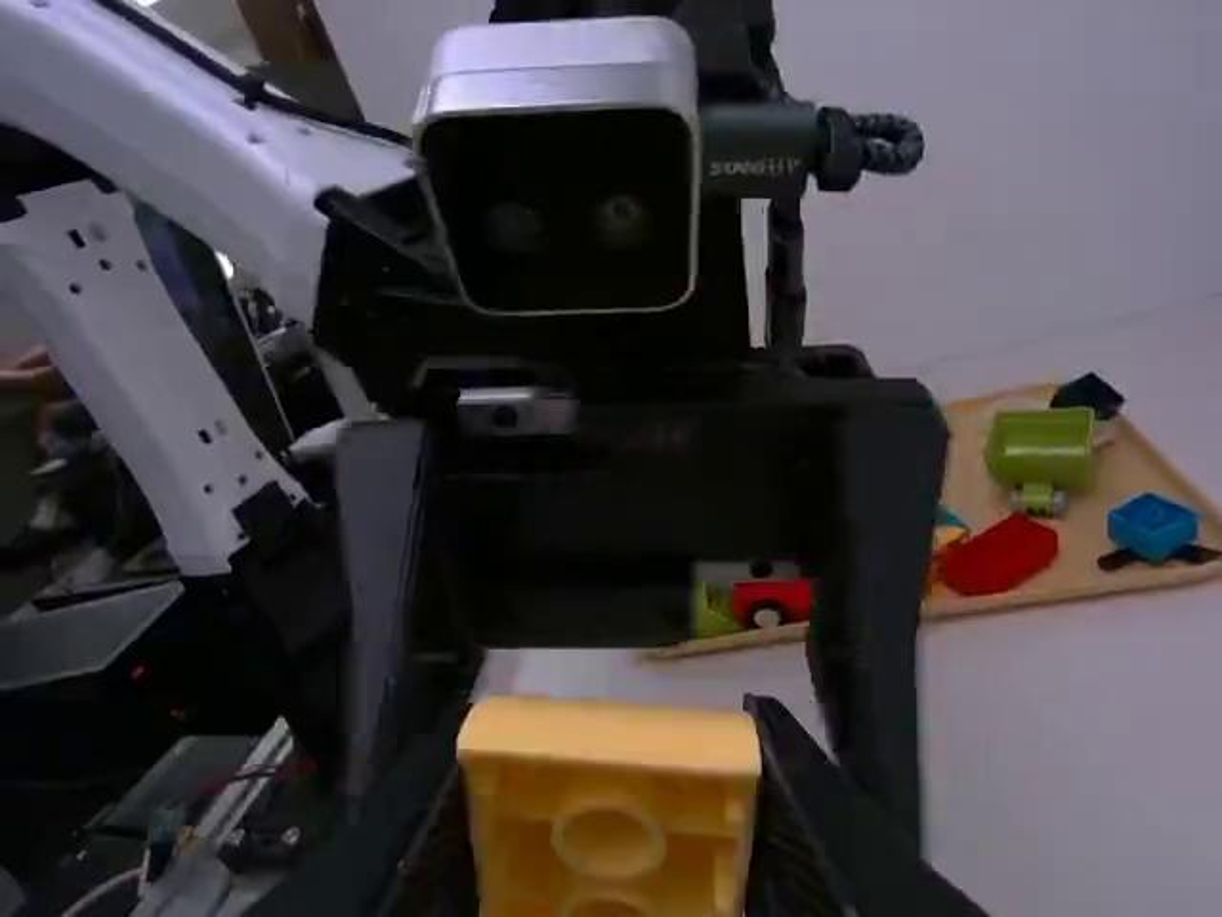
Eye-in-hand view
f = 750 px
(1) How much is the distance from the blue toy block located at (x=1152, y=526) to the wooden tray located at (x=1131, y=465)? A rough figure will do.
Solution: 11 cm
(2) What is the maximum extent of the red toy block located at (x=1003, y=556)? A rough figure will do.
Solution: 7 cm
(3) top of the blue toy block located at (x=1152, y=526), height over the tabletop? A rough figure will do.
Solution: 3 cm
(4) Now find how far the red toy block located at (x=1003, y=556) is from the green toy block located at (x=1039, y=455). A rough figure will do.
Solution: 9 cm
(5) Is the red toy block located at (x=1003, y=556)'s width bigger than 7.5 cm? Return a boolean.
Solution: false
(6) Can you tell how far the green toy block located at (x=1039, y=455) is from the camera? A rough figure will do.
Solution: 50 cm
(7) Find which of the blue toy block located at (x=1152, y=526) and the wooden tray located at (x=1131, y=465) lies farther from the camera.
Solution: the wooden tray
